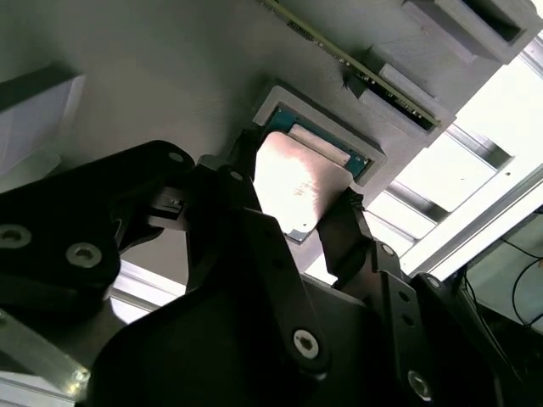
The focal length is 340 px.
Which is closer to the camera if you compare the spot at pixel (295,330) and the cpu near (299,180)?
spot at pixel (295,330)

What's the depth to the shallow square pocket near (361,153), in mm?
144

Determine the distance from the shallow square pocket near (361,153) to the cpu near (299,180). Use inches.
1

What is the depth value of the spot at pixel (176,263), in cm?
20

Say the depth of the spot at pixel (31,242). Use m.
0.06

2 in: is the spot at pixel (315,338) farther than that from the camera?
Yep.

